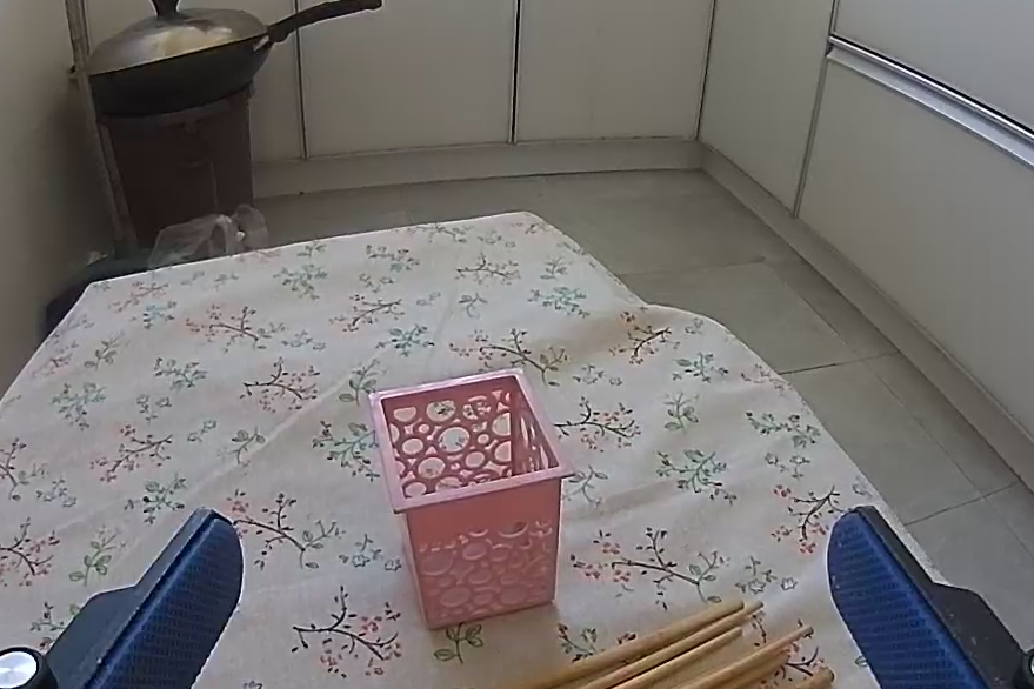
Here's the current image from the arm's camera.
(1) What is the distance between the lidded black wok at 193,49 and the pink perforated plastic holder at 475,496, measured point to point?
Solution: 84.0 cm.
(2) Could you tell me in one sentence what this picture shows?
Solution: An open gripper with two blue-padded fingers faces a pink perforated container and some wooden sticks on a floral cloth, with pale cabinets and a lidded pan in the background.
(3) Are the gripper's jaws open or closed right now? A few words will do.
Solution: They are wide open.
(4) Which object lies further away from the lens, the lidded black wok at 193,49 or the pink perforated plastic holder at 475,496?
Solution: The lidded black wok.
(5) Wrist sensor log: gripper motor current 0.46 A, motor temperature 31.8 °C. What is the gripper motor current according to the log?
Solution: The gripper motor current is 0.46 A.
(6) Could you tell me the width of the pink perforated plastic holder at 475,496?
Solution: 7.1 cm.
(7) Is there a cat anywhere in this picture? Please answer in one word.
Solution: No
